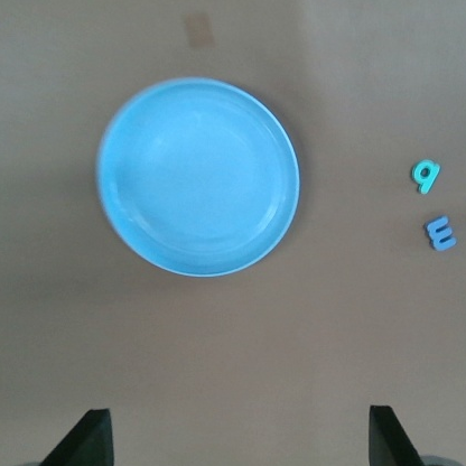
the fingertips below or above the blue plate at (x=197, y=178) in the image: below
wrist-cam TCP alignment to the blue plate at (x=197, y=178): left: 6.5 cm and up: 11.2 cm
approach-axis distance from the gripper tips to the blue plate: 29.6 cm
